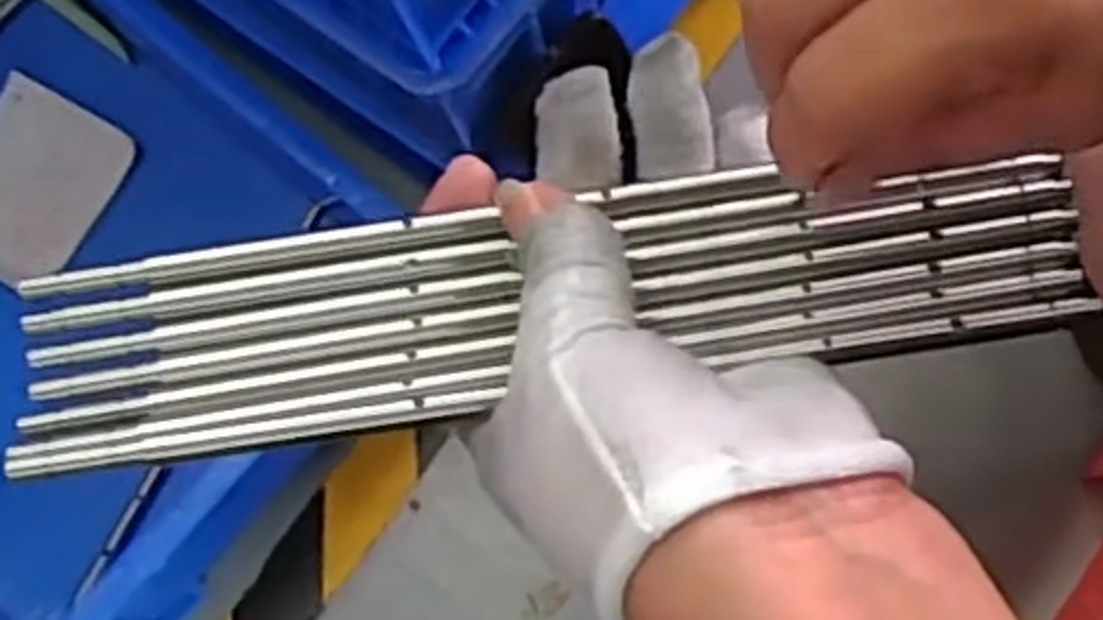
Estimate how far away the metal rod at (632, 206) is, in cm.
31.0
